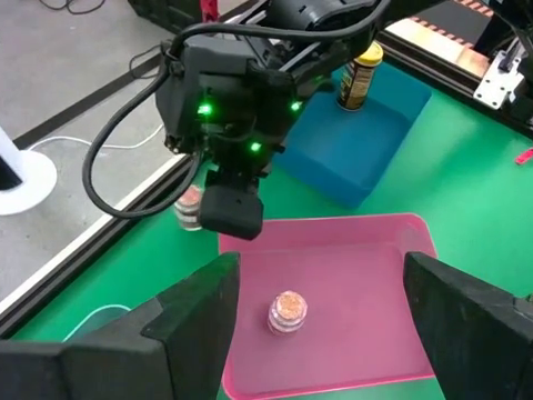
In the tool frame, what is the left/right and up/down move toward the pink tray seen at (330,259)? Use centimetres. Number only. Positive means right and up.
[4.1, -17.7]
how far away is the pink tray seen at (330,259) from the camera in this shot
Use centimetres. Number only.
47.8
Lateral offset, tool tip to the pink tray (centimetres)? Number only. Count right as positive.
4.1
